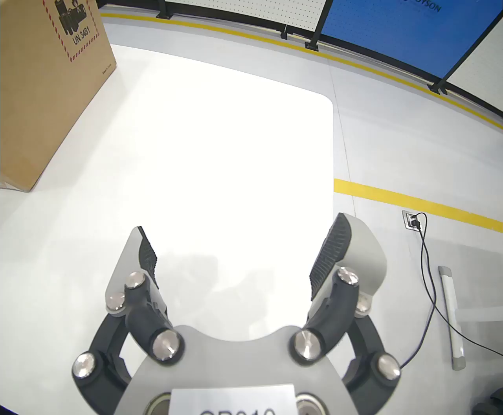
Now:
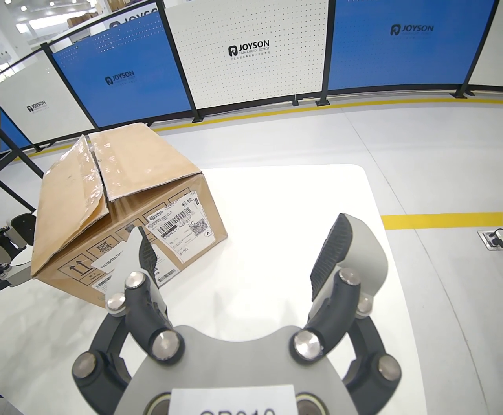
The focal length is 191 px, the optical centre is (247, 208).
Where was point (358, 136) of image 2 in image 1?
[334, 95]
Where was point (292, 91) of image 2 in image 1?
[284, 19]
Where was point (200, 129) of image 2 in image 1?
[165, 28]
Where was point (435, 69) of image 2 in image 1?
[426, 54]
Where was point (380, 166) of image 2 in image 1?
[344, 131]
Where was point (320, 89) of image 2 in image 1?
[313, 28]
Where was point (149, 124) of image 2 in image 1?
[100, 5]
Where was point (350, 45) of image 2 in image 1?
out of view
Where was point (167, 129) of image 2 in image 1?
[121, 17]
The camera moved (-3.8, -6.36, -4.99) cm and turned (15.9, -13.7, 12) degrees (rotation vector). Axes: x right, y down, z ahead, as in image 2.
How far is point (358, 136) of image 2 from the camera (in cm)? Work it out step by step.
In image 1: (334, 95)
Lens distortion: too large to triangulate
Depth ≈ 161.3 cm
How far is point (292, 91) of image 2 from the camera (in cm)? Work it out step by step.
In image 1: (284, 19)
Lens distortion: too large to triangulate
Depth ≈ 205.4 cm
